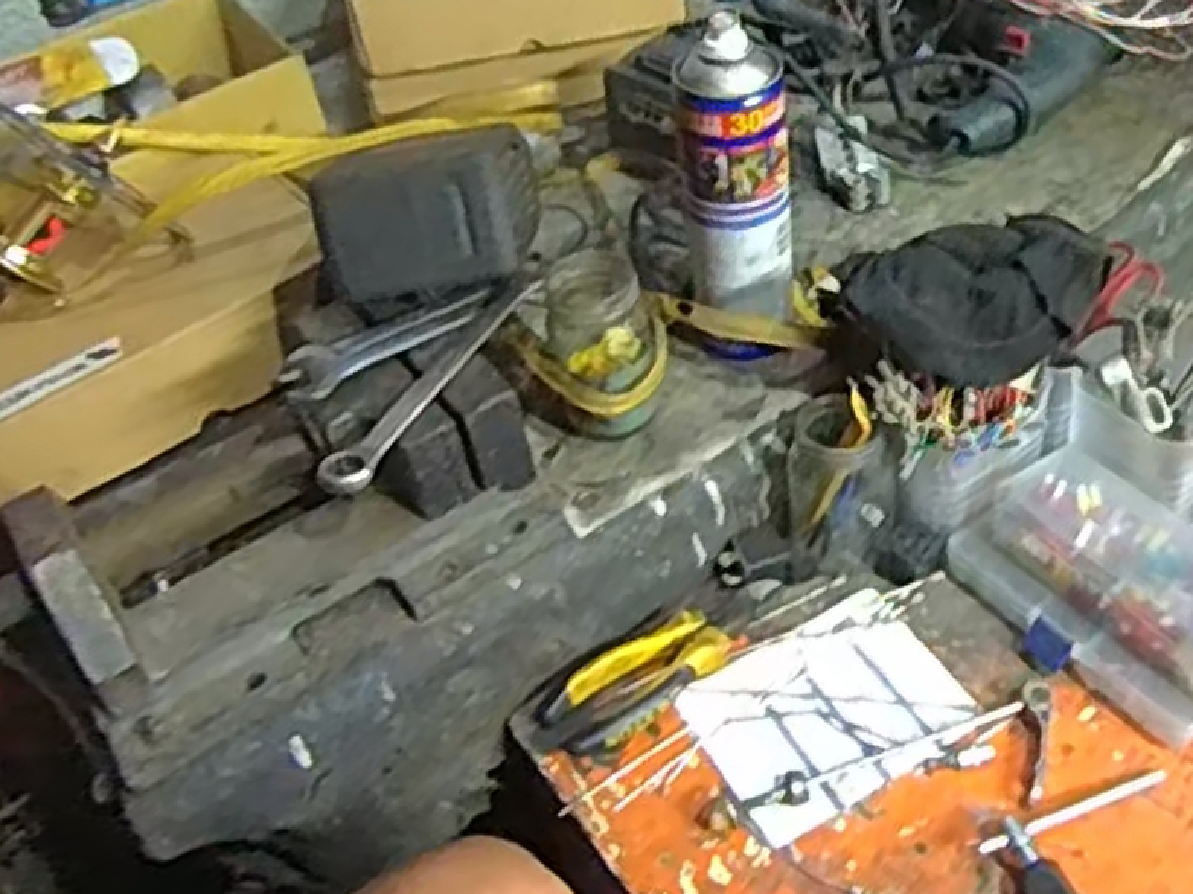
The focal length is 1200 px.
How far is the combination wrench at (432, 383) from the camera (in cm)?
65.3
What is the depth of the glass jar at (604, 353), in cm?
73.1
